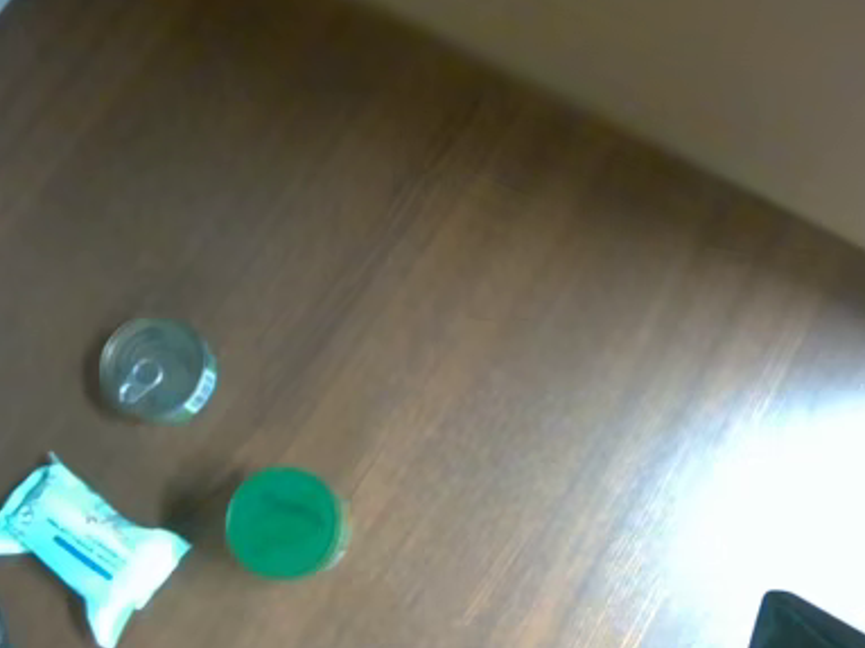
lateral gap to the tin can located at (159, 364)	left 6.3 inches
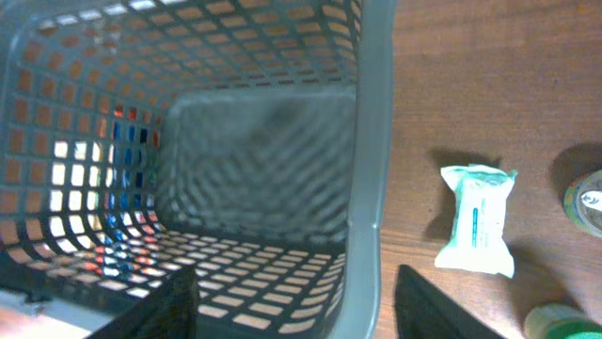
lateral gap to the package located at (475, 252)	right 7.8 inches
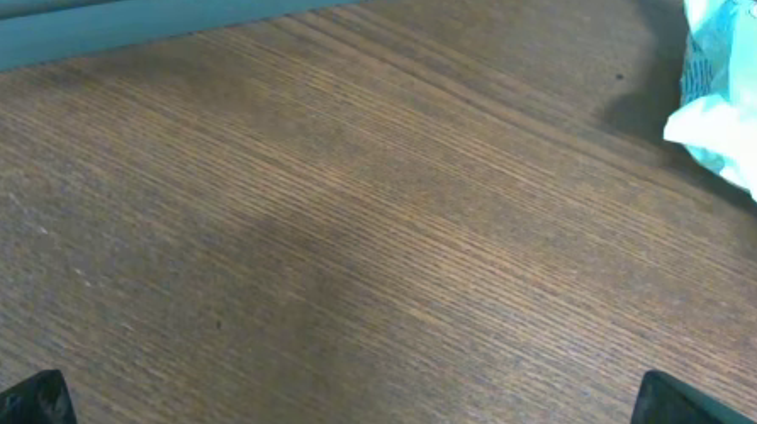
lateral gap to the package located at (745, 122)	right 6.1 inches
